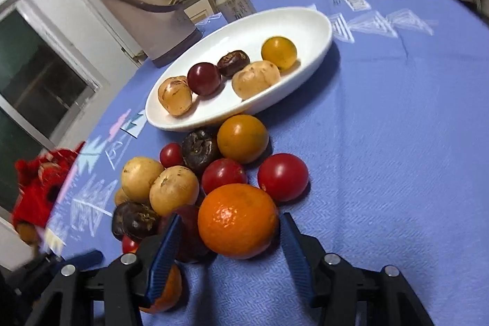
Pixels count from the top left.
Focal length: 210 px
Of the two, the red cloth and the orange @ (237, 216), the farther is the red cloth.
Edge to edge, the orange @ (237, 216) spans 4.4 centimeters.
